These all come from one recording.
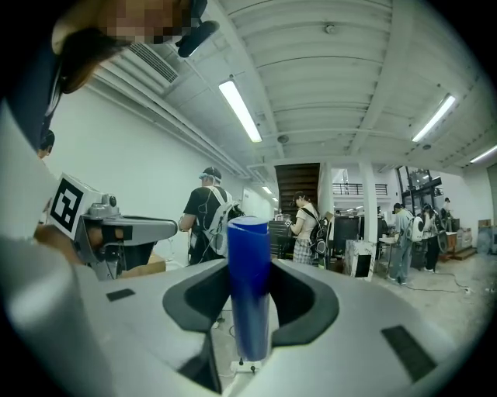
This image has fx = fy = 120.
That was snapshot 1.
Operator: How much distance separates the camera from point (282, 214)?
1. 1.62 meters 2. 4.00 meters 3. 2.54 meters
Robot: 2.
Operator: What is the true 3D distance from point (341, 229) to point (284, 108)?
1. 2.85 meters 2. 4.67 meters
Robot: 1.
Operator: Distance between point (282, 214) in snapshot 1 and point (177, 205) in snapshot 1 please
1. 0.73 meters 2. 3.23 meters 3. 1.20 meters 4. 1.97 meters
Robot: 2.
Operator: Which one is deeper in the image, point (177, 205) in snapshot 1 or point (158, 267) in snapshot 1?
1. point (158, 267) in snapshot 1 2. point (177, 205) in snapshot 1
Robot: 2.
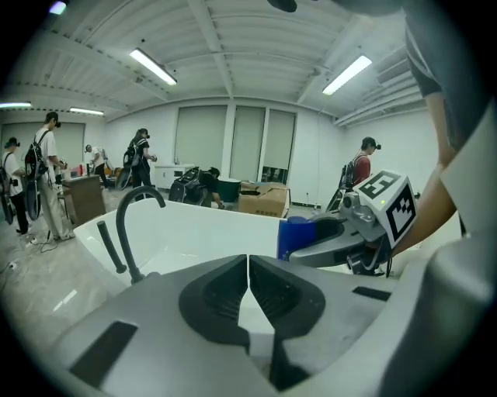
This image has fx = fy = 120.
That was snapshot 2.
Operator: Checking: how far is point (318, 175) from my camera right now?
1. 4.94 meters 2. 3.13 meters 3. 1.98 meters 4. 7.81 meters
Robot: 2.
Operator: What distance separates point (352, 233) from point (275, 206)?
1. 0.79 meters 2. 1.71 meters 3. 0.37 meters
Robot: 2.
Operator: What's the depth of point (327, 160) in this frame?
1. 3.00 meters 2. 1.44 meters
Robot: 1.
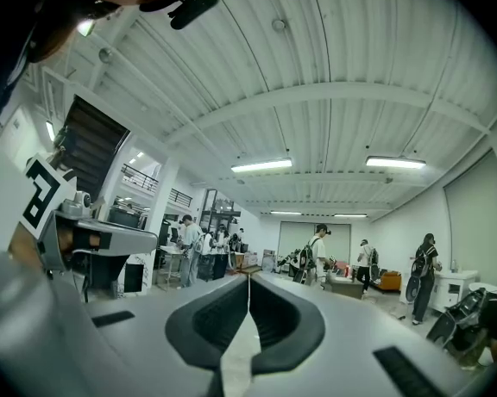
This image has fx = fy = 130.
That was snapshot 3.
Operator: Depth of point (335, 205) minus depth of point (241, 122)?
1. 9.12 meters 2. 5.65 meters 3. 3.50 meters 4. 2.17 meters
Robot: 4.
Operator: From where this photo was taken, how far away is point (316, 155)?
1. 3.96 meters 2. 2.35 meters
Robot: 2.
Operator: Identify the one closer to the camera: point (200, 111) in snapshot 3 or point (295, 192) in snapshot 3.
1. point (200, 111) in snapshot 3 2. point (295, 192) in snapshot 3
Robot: 1.
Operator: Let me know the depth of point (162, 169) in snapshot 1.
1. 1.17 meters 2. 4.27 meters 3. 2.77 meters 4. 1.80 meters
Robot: 4.
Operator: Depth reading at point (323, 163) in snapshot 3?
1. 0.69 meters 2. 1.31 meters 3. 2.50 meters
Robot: 3.
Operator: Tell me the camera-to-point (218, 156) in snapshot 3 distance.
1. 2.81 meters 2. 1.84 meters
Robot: 1.
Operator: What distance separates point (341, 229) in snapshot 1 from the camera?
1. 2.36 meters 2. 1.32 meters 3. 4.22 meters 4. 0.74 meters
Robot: 1.
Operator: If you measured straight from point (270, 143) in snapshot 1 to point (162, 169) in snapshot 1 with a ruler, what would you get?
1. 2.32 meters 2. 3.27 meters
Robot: 1.
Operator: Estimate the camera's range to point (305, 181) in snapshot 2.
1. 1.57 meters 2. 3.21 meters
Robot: 2.
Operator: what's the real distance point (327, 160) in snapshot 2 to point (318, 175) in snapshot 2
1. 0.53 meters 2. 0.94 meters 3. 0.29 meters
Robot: 1.
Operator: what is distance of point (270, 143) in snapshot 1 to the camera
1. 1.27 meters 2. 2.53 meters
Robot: 2.
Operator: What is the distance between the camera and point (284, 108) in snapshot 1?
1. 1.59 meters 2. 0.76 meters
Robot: 1.
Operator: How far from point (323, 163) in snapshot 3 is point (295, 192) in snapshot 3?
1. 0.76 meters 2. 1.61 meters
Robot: 2.
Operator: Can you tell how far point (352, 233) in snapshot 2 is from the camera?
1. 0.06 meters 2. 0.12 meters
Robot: 2.
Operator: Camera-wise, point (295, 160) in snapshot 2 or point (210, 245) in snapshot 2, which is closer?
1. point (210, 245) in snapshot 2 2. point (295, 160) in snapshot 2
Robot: 1.
